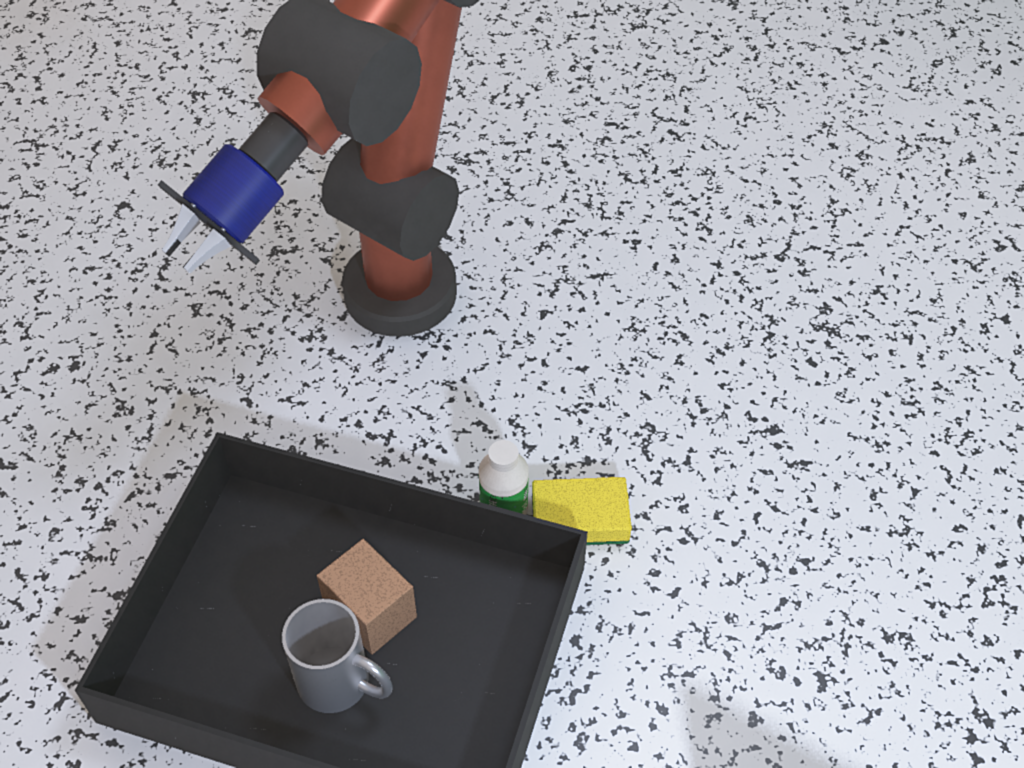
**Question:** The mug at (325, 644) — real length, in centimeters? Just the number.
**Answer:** 11

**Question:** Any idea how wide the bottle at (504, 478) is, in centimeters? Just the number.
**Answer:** 5

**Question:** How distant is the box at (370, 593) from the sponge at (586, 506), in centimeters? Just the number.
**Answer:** 25

